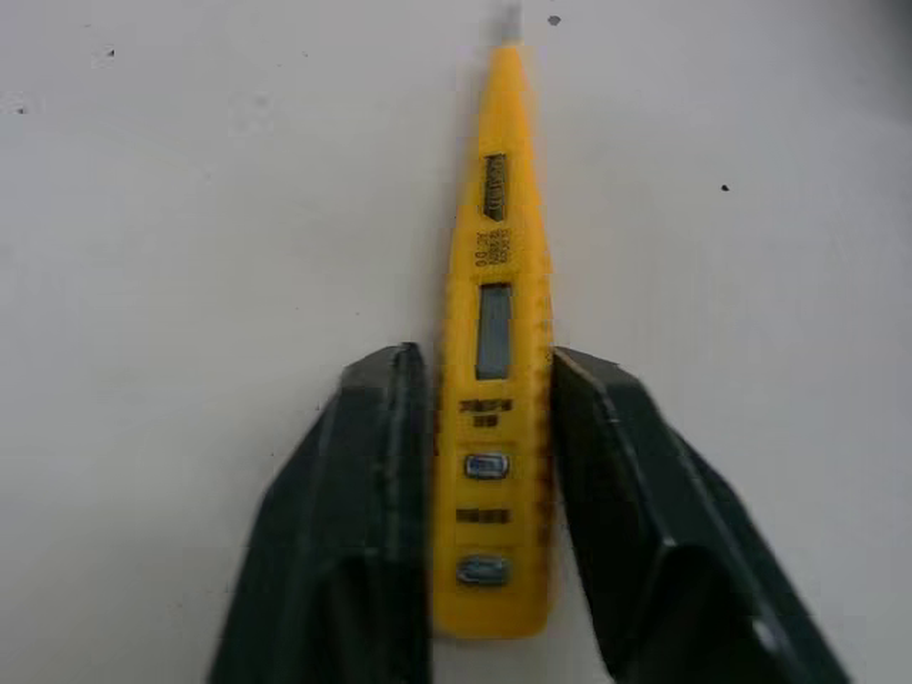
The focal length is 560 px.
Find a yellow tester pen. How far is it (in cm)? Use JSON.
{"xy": [495, 485], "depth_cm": 8.4}
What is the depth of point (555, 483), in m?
0.088
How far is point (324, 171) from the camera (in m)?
0.123
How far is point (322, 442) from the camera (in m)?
0.067
